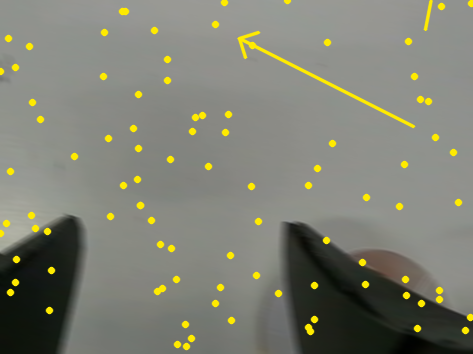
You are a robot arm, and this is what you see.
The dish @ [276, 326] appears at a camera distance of 46 centimeters.
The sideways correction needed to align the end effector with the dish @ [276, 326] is 7 centimeters right.
